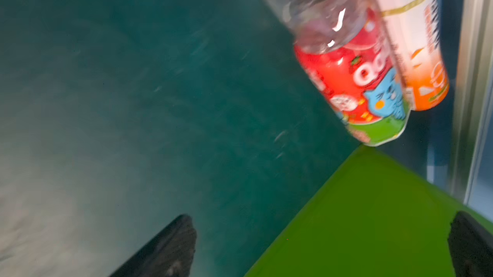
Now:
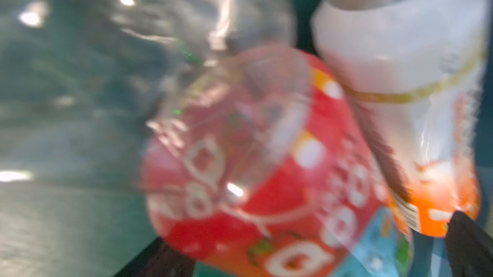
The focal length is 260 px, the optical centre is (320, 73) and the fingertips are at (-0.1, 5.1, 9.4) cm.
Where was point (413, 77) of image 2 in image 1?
out of view
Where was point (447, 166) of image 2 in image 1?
[426, 53]
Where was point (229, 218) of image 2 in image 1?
[343, 49]
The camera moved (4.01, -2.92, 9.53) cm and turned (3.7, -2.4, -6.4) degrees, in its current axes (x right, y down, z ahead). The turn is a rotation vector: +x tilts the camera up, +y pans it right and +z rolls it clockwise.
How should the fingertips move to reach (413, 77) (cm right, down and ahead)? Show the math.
In image 1: out of view, so can't triangulate
Depth ≈ 7.5 cm
Right of the camera = (x - centre x) * depth / focal length = (413 - 320) * 7.5 / 260 = 2.7 cm
Down from the camera = (y - centre y) * depth / focal length = (77 - 73) * 7.5 / 260 = 0.1 cm
Offset = (right, down, depth) - fingertips = (2.7, 0.1, 7.5) - (-0.1, 5.1, 9.4) = (2.8, -5.0, -1.9) cm
Is that point where the fingertips would close? no
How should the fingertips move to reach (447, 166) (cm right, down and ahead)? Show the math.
In image 1: (426, 53)
Lens distortion: small, but non-square pixels can throw off triangulation
Depth ≈ 11.4 cm
Right of the camera ≈ 5.6 cm
Down from the camera ≈ 3.8 cm
Offset = (right, down, depth) - fingertips = (5.6, 3.8, 11.4) - (-0.1, 5.1, 9.4) = (5.7, -1.3, 2.0) cm
Is that point where the fingertips would close? no
